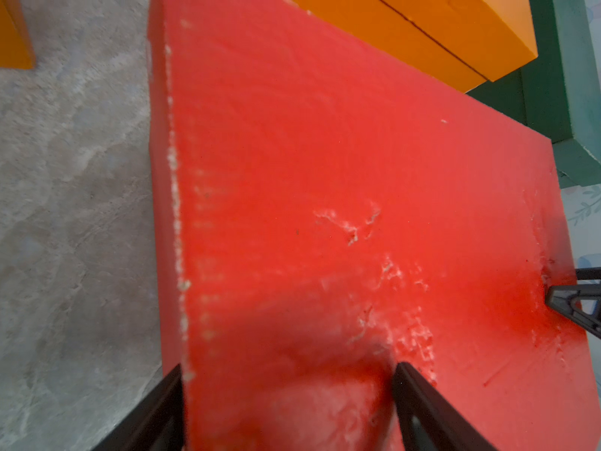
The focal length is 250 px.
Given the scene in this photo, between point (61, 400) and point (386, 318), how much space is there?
0.166 meters

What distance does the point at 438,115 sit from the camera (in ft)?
0.442

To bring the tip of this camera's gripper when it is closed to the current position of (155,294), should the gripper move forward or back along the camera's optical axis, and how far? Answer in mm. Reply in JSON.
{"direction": "forward", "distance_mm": 59}

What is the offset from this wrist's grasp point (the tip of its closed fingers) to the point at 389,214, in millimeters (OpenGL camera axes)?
(37, 56, -7)

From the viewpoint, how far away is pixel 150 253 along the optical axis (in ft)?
0.509

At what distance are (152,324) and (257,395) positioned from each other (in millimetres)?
119

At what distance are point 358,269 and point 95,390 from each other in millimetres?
155

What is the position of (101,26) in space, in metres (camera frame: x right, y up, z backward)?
(-0.125, 0.116, -0.157)

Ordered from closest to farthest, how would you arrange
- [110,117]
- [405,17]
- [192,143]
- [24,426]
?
[192,143]
[24,426]
[110,117]
[405,17]

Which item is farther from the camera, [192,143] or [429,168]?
[429,168]

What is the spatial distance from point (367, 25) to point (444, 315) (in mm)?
217

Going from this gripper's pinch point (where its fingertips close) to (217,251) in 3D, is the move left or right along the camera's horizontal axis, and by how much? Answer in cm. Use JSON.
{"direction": "left", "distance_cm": 1.9}

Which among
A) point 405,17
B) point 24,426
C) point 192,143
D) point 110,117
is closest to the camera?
point 192,143

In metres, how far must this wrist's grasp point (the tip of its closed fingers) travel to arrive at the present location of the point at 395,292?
0.047

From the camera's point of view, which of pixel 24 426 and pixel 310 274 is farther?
pixel 24 426

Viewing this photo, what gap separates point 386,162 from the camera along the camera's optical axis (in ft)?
0.344

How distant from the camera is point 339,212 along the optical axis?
0.086 meters

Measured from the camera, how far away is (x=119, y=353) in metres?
0.140

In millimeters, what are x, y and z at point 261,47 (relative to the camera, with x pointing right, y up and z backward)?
(-12, 51, -78)

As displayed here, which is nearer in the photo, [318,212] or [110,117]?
[318,212]

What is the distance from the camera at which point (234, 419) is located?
0.196 ft

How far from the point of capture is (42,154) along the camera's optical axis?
0.440 ft

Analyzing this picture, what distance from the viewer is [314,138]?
0.086m

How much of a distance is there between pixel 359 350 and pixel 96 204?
159mm

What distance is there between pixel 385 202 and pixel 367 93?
42mm

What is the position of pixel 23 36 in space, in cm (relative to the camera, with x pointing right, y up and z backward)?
(-13.9, 8.9, -12.5)

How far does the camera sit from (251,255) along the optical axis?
0.221ft
